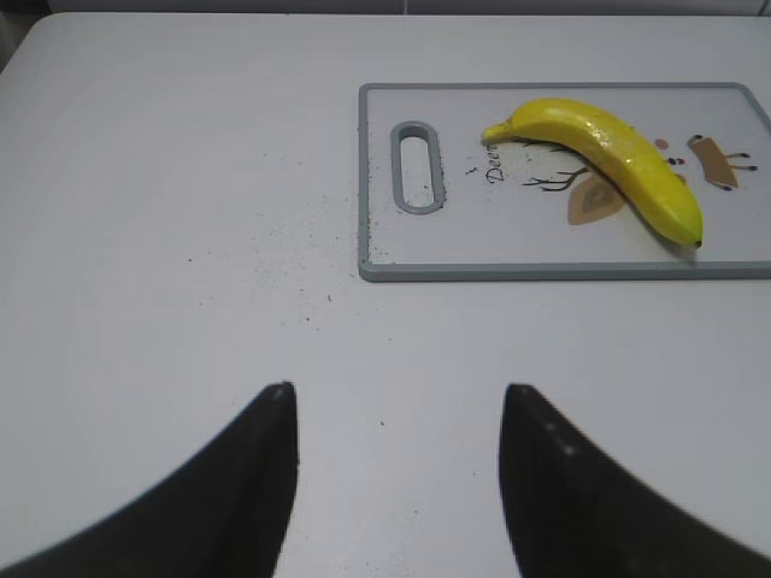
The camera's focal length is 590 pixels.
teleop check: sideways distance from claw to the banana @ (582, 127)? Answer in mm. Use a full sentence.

For the fingers to line up with the banana, the hand should shift 149mm to the right.

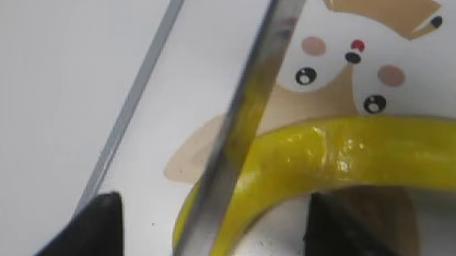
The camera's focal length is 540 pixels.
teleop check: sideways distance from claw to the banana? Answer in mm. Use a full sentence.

For the fingers to line up with the banana, the hand should shift 60mm to the right.

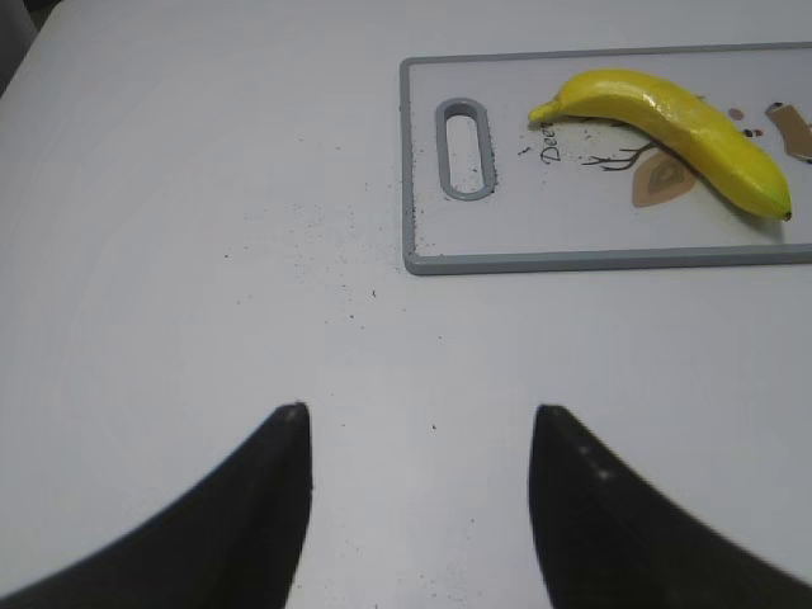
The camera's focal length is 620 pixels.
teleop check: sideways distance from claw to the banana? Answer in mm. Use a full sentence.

For the fingers to line up with the banana, the hand should shift 162mm to the right.

